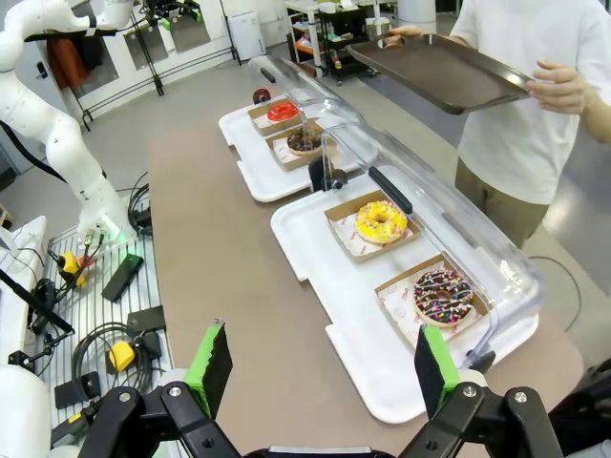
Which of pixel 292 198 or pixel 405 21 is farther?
pixel 405 21

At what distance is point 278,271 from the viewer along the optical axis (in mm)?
621

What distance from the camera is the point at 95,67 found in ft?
10.833

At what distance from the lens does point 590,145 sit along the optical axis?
1.954 m

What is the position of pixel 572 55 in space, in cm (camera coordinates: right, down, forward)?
(49.5, -33.9, 44.0)

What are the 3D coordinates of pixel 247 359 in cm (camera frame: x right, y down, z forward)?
(-9.3, 19.2, 51.7)

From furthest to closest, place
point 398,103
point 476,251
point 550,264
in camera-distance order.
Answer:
point 398,103
point 550,264
point 476,251

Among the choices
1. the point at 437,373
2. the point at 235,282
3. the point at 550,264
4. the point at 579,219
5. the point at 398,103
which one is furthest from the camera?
the point at 398,103

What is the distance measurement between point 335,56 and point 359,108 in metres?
0.684

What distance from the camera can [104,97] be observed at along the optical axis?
361.0cm

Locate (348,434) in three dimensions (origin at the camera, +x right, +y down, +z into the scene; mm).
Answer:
(58, 270, 418)

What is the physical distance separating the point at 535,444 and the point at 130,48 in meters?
4.597

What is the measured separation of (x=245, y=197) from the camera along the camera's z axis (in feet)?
2.527

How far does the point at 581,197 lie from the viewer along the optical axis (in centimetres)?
166.8

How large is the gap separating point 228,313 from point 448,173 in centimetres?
179.0

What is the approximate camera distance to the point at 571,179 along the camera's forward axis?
1.773 m

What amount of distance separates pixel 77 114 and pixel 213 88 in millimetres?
1873

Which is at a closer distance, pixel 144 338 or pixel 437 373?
pixel 437 373

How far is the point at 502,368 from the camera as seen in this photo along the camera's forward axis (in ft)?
1.417

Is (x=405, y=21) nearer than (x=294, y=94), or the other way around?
(x=294, y=94)

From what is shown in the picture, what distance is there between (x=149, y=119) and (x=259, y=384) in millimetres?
3451

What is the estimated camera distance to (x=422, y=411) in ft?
1.314

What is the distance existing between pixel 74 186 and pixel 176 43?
3688 mm
